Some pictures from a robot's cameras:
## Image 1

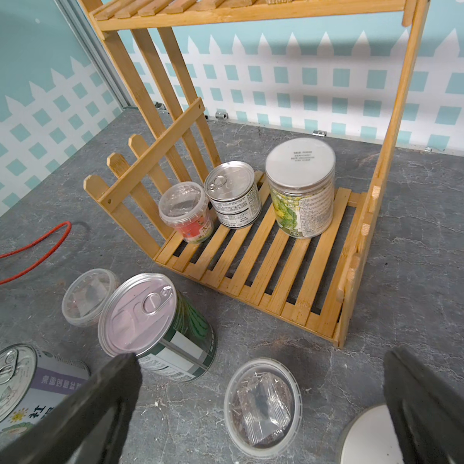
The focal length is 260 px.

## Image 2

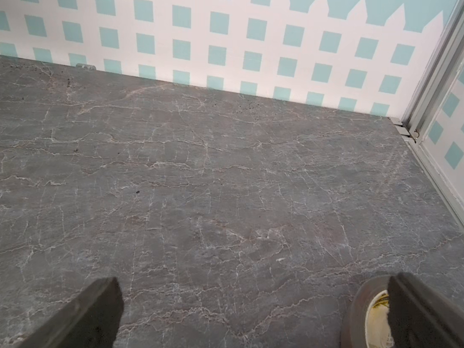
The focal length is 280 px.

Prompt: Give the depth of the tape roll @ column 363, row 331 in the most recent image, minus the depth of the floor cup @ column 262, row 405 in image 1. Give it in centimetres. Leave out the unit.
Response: -4

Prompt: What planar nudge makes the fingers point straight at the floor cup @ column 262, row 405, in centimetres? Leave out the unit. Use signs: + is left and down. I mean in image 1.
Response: 0, 15

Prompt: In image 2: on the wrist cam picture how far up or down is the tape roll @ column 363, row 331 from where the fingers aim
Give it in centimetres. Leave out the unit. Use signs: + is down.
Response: 10

